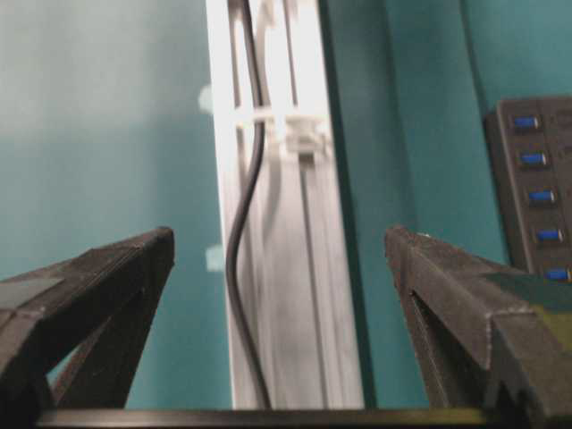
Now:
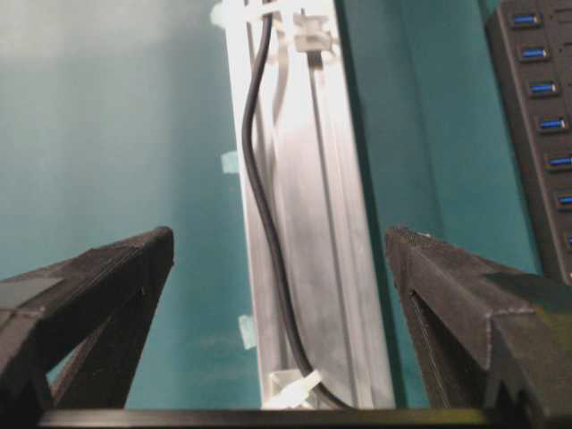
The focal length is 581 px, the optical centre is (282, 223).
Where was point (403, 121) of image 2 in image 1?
[396, 219]
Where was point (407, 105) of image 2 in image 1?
[401, 202]
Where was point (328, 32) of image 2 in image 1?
[322, 134]
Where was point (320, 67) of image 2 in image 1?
[312, 167]
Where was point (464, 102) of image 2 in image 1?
[459, 201]
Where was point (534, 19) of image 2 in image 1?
[535, 120]
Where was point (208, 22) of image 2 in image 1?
[196, 105]
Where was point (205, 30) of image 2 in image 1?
[192, 114]
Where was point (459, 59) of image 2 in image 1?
[456, 154]
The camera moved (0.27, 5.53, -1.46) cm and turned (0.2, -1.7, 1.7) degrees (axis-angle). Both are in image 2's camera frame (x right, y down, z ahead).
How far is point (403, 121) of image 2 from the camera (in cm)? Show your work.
In image 1: (396, 219)
Lens distortion: small
With the camera's turn undone = (396, 219) rotated by (-0.2, 1.7, -1.7) degrees = (414, 217)
Parallax in y = 217 - 121 = 96 px
Pixels from centre = 217 - 223 = -6 px
Depth = (focal length · move down - pixels from centre · move ahead) / parallax = (581 · 5.53 - (-6) · (-1.46)) / 96 = (3212.93 - 8.76) / 96 = 3204.17 / 96 = 33.4 cm
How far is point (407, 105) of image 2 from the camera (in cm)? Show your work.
In image 1: (401, 202)
Lens distortion: small
With the camera's turn undone = (401, 202) rotated by (-0.2, 1.7, -1.7) degrees = (418, 200)
Parallax in y = 200 - 105 = 95 px
Pixels from centre = 200 - 223 = -23 px
Depth = (focal length · move down - pixels from centre · move ahead) / parallax = (581 · 5.53 - (-23) · (-1.46)) / 95 = (3212.93 - 33.58) / 95 = 3179.35 / 95 = 33.5 cm
